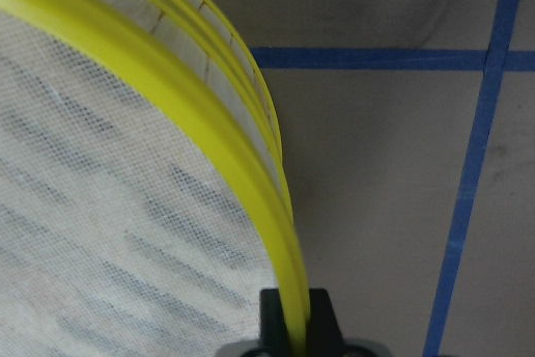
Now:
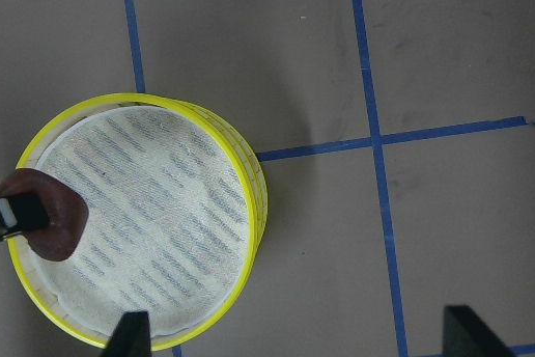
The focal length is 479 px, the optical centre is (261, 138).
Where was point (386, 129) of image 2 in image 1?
[524, 39]
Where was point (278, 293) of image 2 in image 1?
hidden
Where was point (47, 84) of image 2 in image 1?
out of view
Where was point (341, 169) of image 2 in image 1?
[407, 110]
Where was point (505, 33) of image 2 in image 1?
out of view
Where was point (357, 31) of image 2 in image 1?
out of view
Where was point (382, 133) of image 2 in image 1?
[512, 46]
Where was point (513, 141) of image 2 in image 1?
out of view
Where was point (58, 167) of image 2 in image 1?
out of view
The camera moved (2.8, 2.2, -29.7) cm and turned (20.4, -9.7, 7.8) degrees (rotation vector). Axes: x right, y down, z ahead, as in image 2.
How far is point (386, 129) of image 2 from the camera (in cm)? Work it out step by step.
Match in image 1: (524, 39)
Lens distortion: small
With the camera's turn undone = (524, 39) rotated by (-20.4, 9.7, -7.8) degrees = (627, 166)
Parallax in x = 627 - 386 = 241 px
Pixels from centre = 627 - 261 = 366 px
Depth = (focal length * move right - pixels from centre * move ahead) / parallax = (479 * 2.8 - 366 * (-29.7)) / 241 = (1341.2 - (-10870.2)) / 241 = 12211.4 / 241 = 50.7 cm
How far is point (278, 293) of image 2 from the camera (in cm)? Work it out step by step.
Match in image 1: hidden, so can't triangulate
Depth by eye: about 52.0 cm
